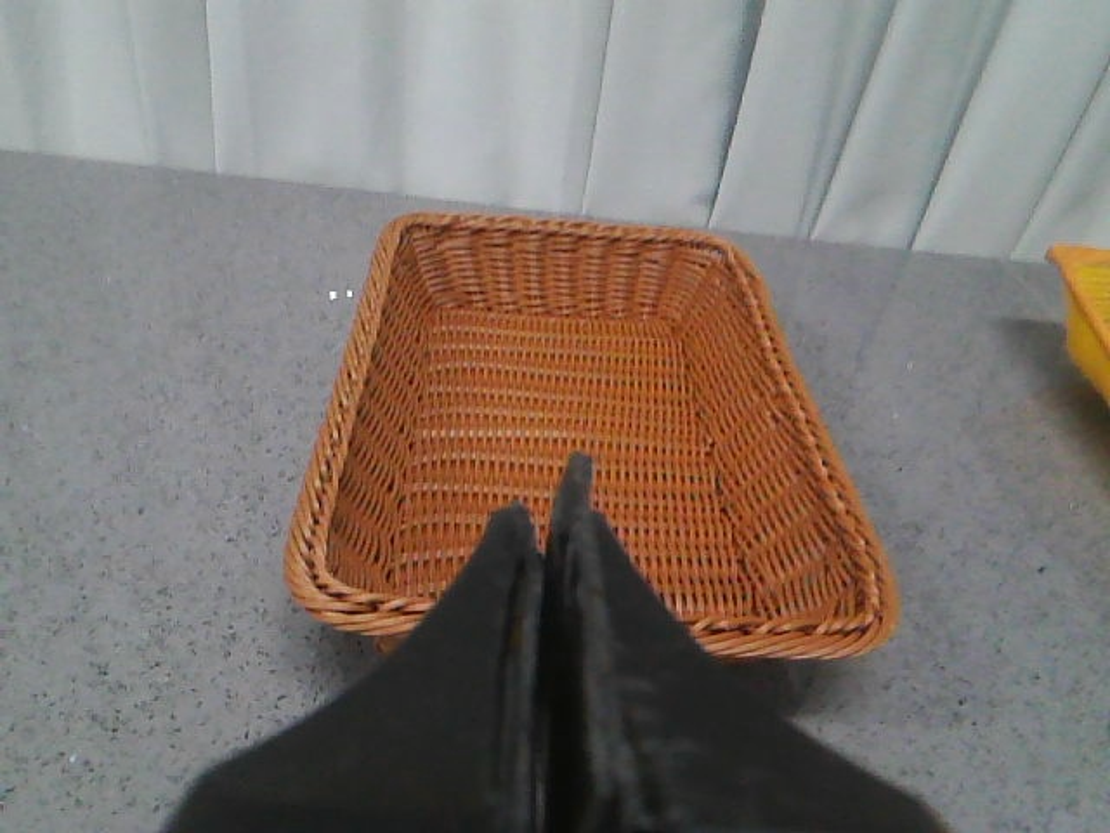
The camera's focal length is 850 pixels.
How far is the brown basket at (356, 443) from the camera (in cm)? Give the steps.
Actual span ≈ 24.4 cm
Opposite edges: (324, 419), (835, 449)
Apparent span = √((835 − 324)² + (449 − 419)²) = 512 px
Depth = focal length × actual span ÷ apparent span = 850 × 24.4 ÷ 512 = 40.5 cm
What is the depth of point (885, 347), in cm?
63.1
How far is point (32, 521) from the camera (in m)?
0.409
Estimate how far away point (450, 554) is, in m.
0.401
